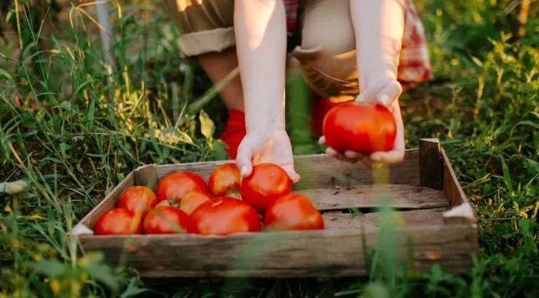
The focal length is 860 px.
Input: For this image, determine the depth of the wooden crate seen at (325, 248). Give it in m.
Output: 1.04 m
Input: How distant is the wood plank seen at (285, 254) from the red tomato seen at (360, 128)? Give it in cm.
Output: 19 cm
